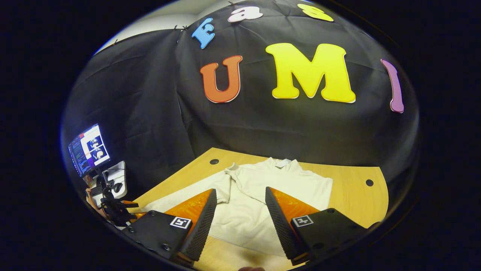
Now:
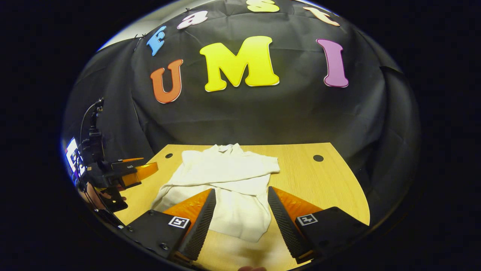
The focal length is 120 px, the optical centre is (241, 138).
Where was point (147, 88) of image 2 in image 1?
[196, 83]
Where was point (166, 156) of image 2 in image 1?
[210, 162]
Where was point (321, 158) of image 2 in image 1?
[371, 183]
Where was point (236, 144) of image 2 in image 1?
[295, 161]
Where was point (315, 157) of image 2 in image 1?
[367, 181]
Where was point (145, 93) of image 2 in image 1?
[192, 89]
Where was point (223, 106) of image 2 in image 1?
[290, 116]
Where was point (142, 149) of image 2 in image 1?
[182, 148]
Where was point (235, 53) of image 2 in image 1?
[309, 59]
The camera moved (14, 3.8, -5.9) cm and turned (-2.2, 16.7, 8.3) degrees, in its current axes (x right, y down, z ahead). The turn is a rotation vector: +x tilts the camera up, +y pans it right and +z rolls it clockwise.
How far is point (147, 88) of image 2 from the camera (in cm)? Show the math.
In image 1: (196, 83)
Lens distortion: too large to triangulate
Depth ≈ 60.1 cm
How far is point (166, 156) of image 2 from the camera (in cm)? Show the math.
In image 1: (210, 162)
Lens distortion: too large to triangulate
Depth ≈ 65.9 cm
